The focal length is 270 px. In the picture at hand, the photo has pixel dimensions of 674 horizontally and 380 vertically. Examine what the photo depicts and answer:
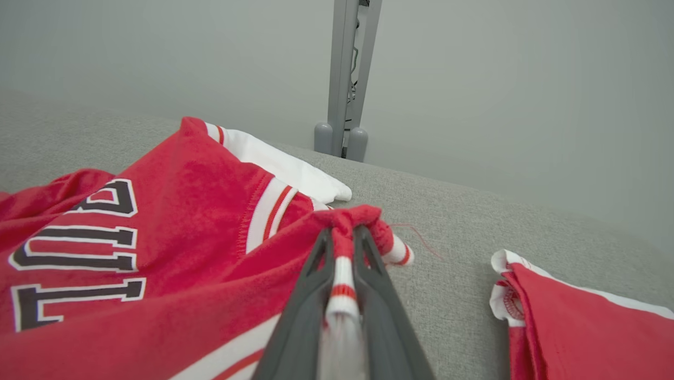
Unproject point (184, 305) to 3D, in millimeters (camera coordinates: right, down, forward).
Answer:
(-68, 52, 116)

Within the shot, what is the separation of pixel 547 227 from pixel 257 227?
0.26 m

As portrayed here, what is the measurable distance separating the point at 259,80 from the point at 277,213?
434 millimetres

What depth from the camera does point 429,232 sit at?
0.22 m

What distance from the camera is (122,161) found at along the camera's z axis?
24.5 cm

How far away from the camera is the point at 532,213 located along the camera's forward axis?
255 mm

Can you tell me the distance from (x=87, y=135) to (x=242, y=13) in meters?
0.31

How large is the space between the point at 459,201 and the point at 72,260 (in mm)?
285

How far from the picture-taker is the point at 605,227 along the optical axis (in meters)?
0.26

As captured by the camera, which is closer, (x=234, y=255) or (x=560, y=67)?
(x=234, y=255)

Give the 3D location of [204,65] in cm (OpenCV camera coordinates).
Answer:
(-25.8, -24.1, 53.5)

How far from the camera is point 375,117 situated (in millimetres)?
525

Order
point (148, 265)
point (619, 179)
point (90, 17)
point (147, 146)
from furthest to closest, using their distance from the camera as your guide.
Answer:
point (90, 17) > point (619, 179) > point (147, 146) > point (148, 265)

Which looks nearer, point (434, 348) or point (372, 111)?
point (434, 348)

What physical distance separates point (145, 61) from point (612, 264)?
799 millimetres

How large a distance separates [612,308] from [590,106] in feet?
1.32

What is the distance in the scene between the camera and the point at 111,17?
519mm

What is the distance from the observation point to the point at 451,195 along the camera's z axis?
262 millimetres

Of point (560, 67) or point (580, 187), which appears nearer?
point (560, 67)

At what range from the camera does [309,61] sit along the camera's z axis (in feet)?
1.58

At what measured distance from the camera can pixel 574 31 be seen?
365 mm

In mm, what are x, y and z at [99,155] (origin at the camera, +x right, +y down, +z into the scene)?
(-224, -32, 251)

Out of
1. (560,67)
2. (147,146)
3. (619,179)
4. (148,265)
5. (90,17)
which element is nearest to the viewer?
(148,265)
